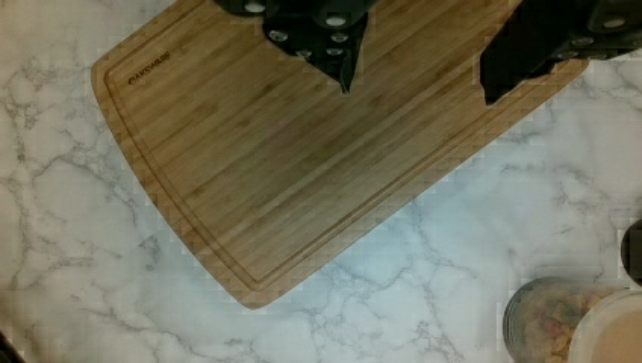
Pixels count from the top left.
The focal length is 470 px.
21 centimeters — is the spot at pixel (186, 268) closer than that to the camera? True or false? False.
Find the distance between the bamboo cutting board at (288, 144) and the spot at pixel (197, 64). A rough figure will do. Around 12 centimeters, point to point.
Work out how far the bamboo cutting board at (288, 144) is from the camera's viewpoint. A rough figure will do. Somewhere near 44 centimeters.
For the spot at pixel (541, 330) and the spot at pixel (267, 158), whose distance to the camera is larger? It would be the spot at pixel (267, 158).
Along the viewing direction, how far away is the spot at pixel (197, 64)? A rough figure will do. The depth is 46 centimeters.
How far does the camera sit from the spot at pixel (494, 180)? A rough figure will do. 45 centimeters from the camera.
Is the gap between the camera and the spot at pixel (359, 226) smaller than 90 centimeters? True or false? True.
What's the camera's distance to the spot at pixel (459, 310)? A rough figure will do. It's 44 centimeters away.
